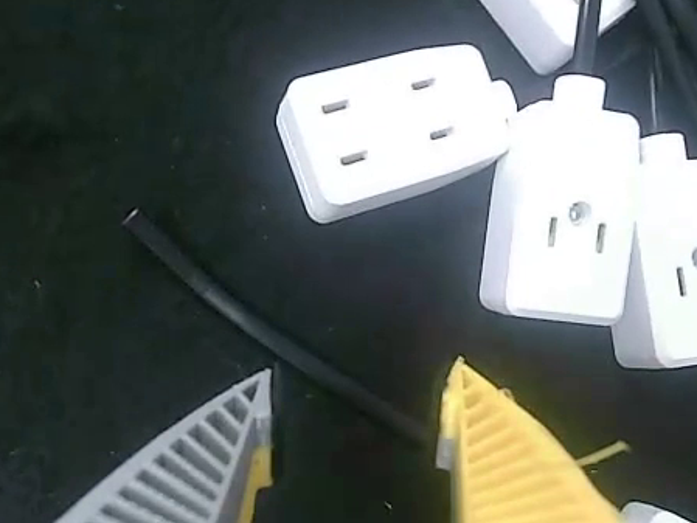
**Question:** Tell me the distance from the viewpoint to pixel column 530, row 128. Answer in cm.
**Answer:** about 16.0 cm

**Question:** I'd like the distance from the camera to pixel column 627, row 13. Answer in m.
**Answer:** about 0.176 m

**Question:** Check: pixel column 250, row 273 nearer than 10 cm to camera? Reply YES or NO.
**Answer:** NO

